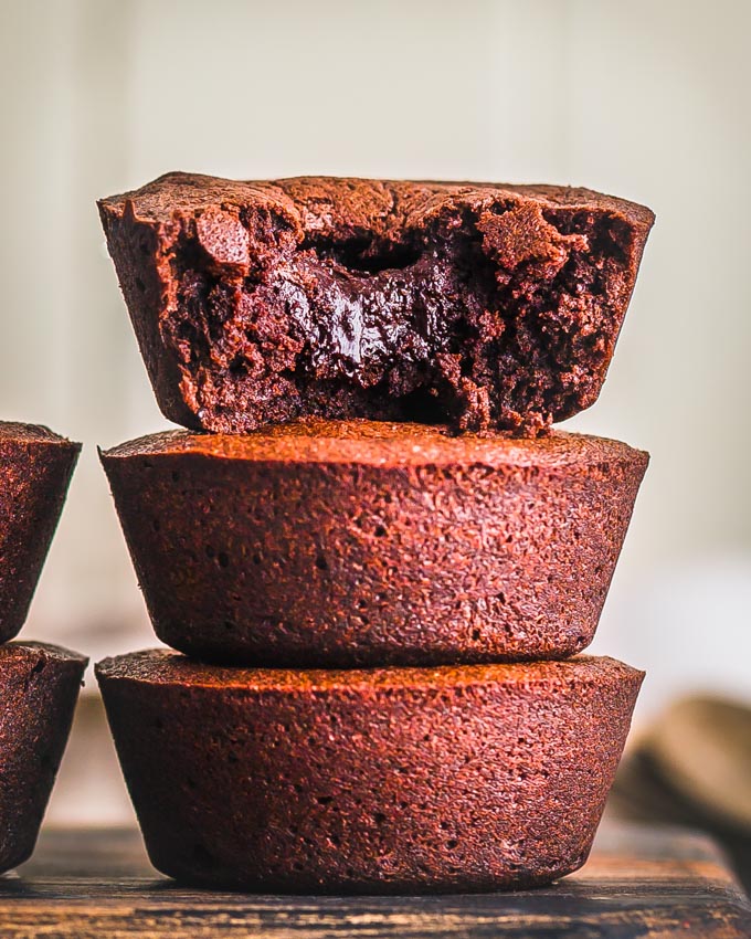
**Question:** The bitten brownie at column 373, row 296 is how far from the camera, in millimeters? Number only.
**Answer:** 242

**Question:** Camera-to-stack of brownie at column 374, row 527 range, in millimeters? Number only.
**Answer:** 226

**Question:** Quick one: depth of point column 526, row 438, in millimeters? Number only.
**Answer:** 239

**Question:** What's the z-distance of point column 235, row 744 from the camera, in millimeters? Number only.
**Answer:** 228

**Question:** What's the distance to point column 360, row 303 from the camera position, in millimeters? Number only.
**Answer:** 242

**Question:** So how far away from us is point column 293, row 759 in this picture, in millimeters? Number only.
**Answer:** 227

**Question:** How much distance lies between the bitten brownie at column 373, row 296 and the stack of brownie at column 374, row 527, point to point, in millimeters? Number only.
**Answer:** 35

